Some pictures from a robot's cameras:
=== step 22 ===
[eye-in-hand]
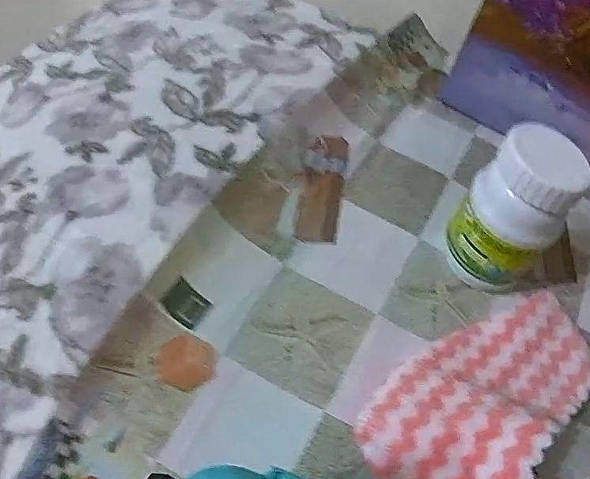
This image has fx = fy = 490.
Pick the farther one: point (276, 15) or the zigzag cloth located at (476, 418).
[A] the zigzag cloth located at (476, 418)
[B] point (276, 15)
B
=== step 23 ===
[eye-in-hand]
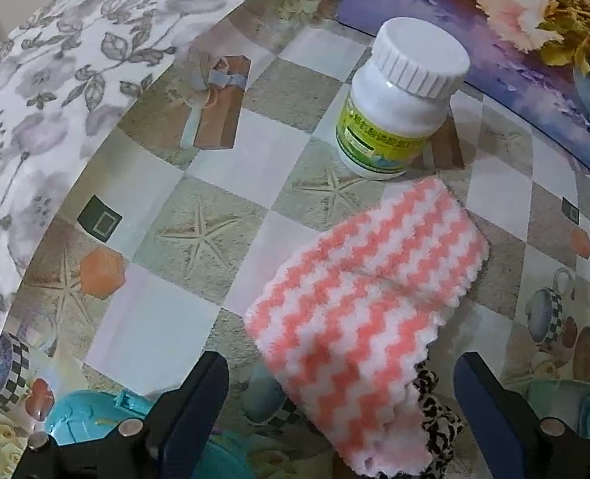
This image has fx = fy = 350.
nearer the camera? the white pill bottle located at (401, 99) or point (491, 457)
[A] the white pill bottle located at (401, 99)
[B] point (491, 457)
B
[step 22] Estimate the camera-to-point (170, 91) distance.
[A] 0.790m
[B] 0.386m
B
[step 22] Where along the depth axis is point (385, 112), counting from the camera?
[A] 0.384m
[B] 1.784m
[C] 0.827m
A
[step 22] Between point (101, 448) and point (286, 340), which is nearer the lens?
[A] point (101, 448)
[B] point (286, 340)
A
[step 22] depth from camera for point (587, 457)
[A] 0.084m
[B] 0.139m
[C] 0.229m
C
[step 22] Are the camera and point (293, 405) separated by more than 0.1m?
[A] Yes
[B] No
A
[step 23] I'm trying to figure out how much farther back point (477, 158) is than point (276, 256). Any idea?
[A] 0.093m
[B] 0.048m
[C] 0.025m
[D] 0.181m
B
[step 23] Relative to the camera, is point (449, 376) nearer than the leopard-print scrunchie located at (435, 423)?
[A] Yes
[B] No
B
